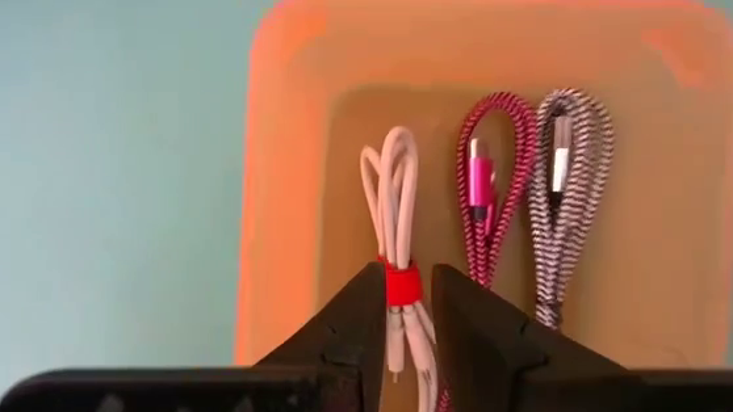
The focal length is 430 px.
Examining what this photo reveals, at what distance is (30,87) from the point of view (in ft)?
0.649

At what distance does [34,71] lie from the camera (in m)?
0.198

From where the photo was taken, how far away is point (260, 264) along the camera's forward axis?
0.188 meters

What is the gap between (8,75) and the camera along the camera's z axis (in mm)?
199

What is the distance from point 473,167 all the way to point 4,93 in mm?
217

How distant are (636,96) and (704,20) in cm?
4.1

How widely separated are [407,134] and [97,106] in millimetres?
144

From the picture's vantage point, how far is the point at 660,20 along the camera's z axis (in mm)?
172

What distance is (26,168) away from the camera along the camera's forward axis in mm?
198

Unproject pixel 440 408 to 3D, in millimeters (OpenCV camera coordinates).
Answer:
(30, 83, 172)

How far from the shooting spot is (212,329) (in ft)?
0.624

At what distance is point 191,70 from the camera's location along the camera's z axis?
191 mm

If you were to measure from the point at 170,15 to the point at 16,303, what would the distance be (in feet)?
0.501

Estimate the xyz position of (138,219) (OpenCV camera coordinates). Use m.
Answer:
(-0.103, 0.006, 0.193)
